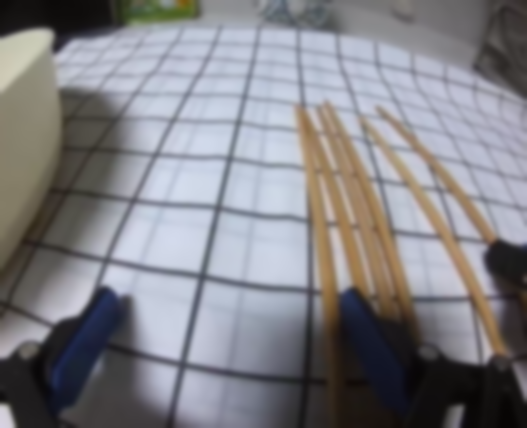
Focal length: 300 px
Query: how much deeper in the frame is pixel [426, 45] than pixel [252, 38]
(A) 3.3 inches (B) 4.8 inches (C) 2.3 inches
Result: (B) 4.8 inches
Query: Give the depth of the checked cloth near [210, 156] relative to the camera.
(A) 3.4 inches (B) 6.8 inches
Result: (B) 6.8 inches
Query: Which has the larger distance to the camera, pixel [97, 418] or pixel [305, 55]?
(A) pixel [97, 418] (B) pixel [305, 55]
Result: (B) pixel [305, 55]
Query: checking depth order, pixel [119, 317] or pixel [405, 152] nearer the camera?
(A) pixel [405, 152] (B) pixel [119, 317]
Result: (B) pixel [119, 317]
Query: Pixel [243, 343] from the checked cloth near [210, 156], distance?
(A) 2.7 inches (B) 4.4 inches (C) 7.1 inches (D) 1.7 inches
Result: (B) 4.4 inches
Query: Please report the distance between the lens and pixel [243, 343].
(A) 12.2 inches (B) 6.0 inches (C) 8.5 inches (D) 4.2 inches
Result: (D) 4.2 inches
